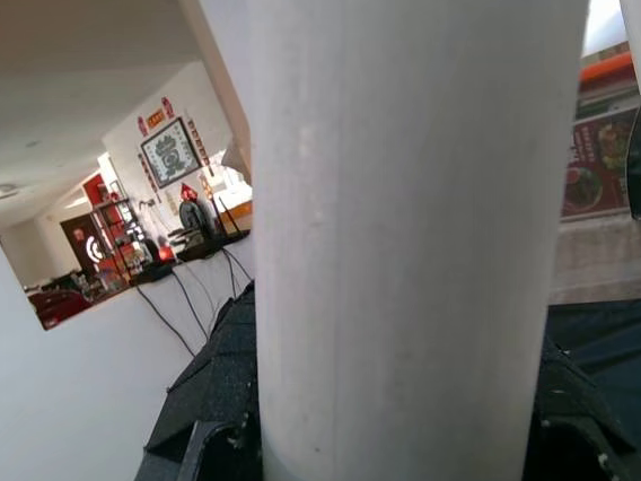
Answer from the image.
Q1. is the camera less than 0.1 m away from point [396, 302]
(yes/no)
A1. yes

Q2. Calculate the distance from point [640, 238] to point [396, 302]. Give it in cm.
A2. The distance of point [640, 238] from point [396, 302] is about 97.9 cm.

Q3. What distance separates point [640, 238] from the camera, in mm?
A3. Along the camera's viewing axis, point [640, 238] is 840 mm out.

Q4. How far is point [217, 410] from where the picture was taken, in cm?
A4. Seen from the camera, point [217, 410] lies at a depth of 6.1 cm.

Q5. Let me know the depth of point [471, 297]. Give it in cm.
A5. The z-distance from the camera to point [471, 297] is 5.9 cm.

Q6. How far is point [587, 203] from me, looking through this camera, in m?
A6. The distance between the lens and point [587, 203] is 0.900 m.

